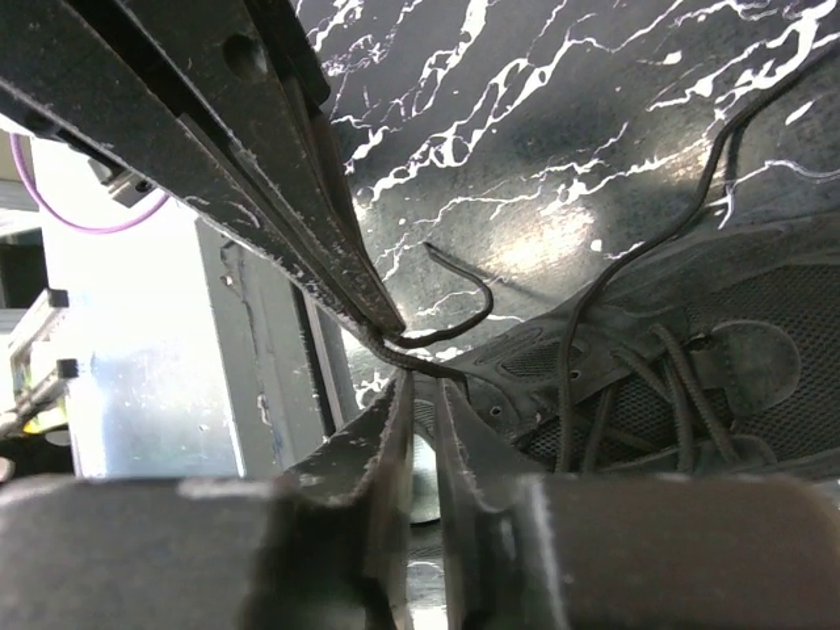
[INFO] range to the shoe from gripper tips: 9.5 cm
